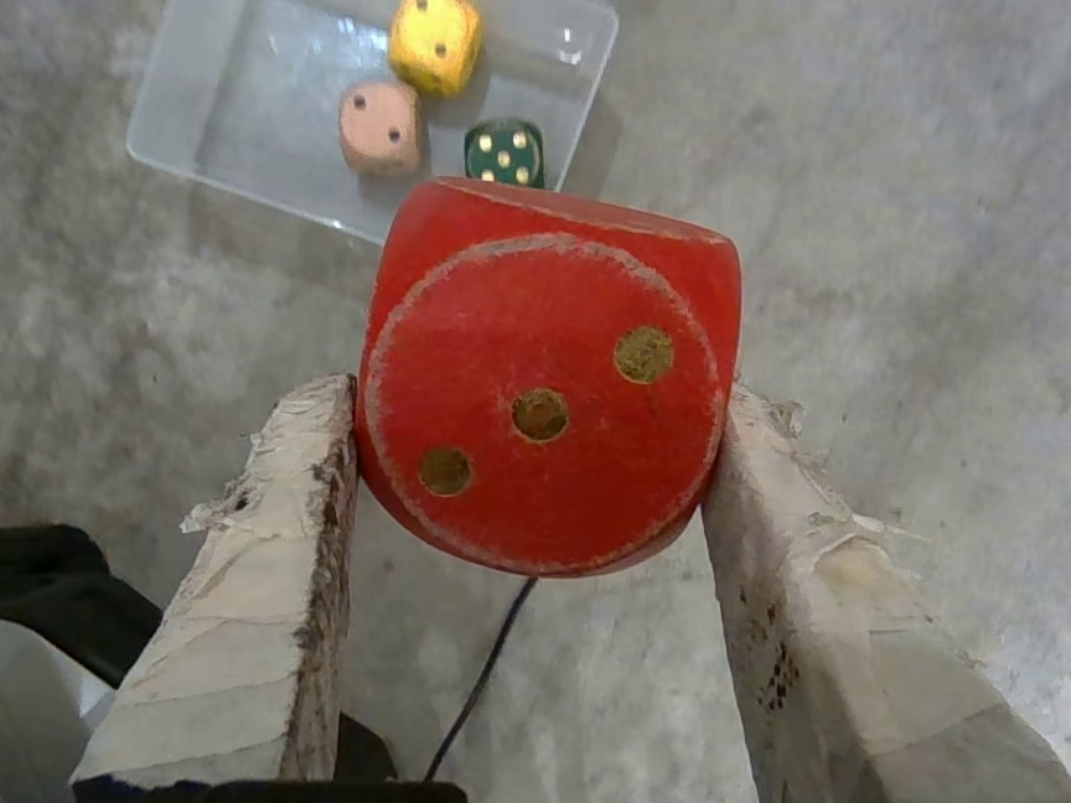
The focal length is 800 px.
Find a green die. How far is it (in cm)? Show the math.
Position in the image: (502, 144)
Edges: (465, 153), (543, 153)
Span in pixels = 543 − 465 = 78 px
Real span ≈ 4.9 cm
Distance = focal length × real span / span in pixels = 800 × 4.9 / 78 = 50.3 cm
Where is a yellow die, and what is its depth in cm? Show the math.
Position in the image: (453, 45)
Edges: (389, 47), (480, 47)
Span in pixels = 480 − 389 = 91 px
Real span ≈ 5.7 cm
Distance = focal length × real span / span in pixels = 800 × 5.7 / 91 = 50.1 cm
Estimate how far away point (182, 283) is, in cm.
57.1
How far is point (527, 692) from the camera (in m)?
0.583
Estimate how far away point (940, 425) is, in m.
0.547
